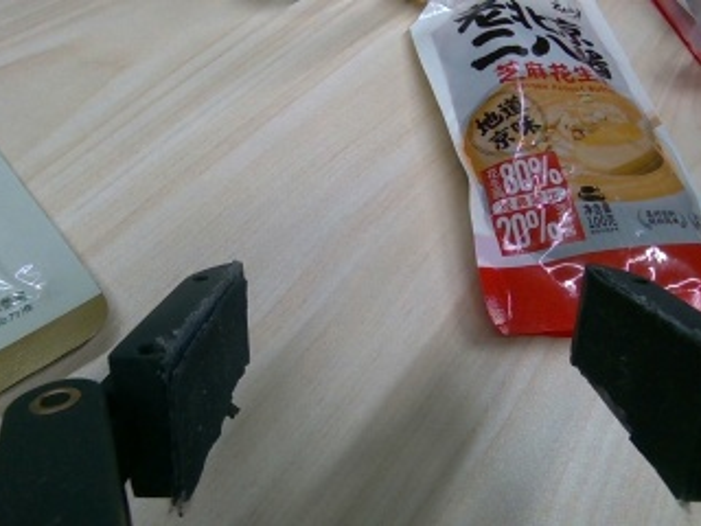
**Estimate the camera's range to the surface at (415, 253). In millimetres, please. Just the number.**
140

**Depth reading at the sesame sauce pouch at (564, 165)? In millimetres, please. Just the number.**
138

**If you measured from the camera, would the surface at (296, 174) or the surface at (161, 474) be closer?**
surface at (161, 474)

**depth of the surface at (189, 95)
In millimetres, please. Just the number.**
156

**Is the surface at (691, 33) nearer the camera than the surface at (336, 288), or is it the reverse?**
surface at (336, 288)

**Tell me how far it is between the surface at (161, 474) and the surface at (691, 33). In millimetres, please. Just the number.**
261

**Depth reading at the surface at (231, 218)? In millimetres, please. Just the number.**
138

